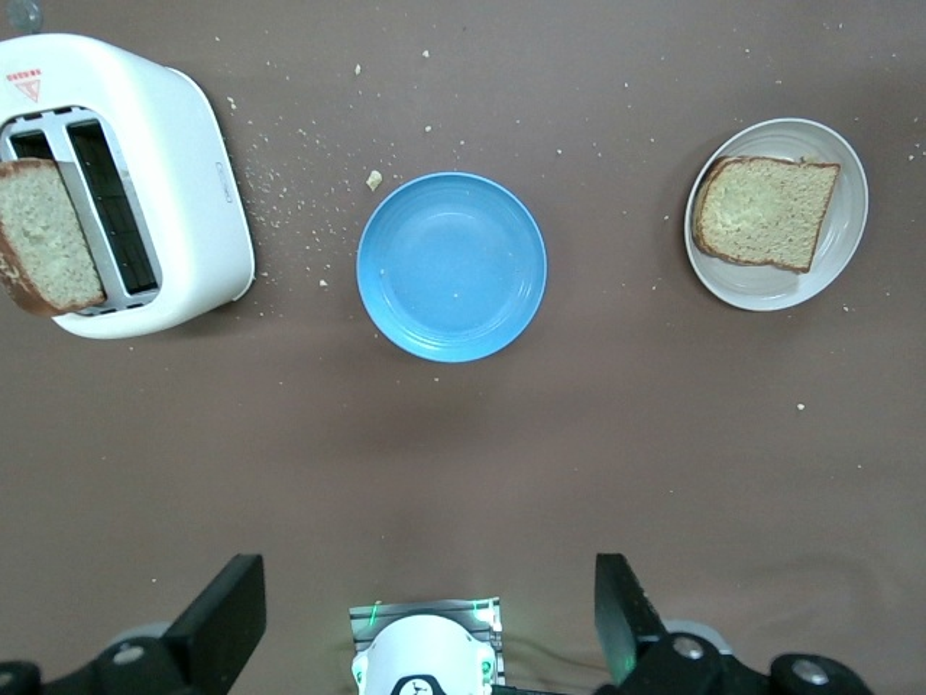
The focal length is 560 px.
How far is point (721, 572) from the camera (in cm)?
73.0
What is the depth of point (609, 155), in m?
0.582
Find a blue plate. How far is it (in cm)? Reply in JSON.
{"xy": [453, 265], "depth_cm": 60.0}
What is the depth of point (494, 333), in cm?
61.2
